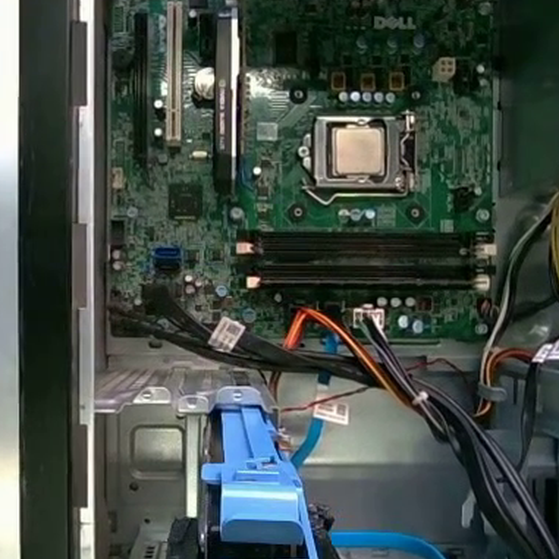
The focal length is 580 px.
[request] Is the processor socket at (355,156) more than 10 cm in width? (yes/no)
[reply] No.
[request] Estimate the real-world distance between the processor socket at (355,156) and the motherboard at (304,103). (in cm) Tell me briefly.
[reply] ~4.7 cm
